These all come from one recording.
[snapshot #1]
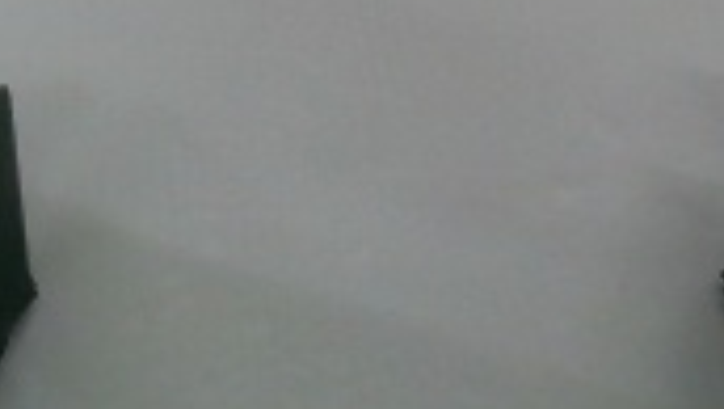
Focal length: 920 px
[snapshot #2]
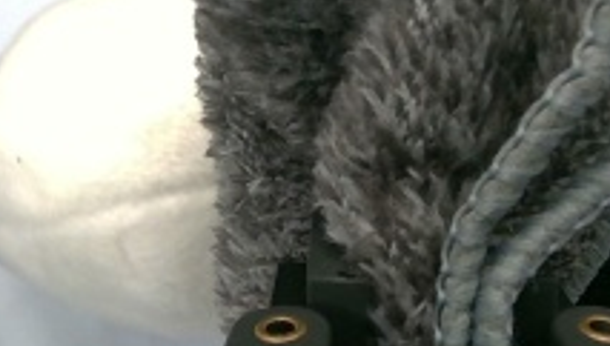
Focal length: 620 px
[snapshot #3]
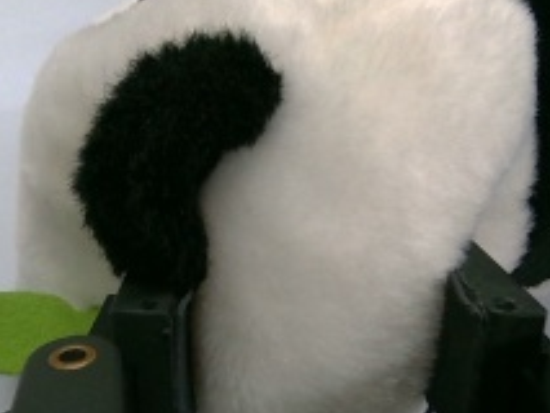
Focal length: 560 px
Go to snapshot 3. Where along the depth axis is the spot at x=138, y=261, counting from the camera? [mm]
Its depth is about 88 millimetres.

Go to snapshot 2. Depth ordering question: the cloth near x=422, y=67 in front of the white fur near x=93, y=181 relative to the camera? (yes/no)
yes

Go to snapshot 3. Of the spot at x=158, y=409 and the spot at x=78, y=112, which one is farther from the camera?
The spot at x=78, y=112 is further.

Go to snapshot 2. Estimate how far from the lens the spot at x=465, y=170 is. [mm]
It's about 78 millimetres away.

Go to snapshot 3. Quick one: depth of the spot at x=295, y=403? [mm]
Looks like 87 millimetres.

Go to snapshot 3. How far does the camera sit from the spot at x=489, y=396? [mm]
The camera is 76 millimetres from the spot at x=489, y=396.

